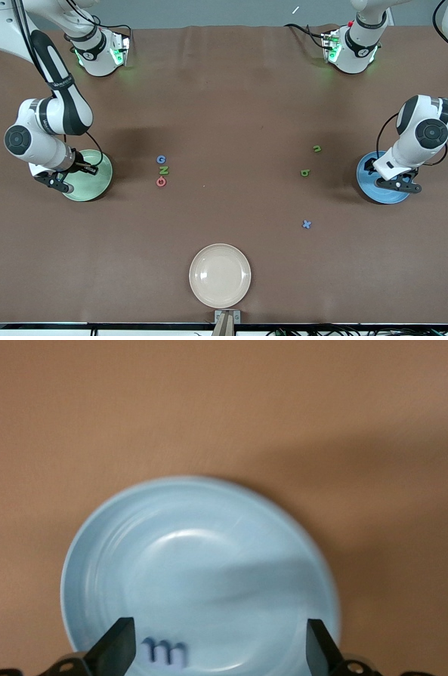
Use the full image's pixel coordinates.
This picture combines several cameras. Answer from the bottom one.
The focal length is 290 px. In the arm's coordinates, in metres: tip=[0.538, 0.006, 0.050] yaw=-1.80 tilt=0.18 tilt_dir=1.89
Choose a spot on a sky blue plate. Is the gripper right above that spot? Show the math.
Sky blue plate: pixel (206, 544)
Spot straight below the gripper: (235, 596)
Gap right in the image ≈ -0.019 m
Gap up in the image ≈ 0.039 m
Image right, in the arm's axes = (cos(yaw), sin(yaw)) = (cos(-1.80), sin(-1.80)) = (-0.227, -0.974)
Image up, in the arm's axes = (-sin(yaw), cos(yaw)) = (0.974, -0.227)
Move = gap right × image right + gap up × image up = -0.019 × (-0.227, -0.974) + 0.039 × (0.974, -0.227) = (0.042, 0.010) m
Goal = tip + move = (0.538, 0.006) + (0.042, 0.010) = (0.580, 0.016) m
Distance to move = √(0.042² + 0.010²) = 0.043 m
Lined up (within 0.02 m)? 0.043 ≥ 0.02, so no
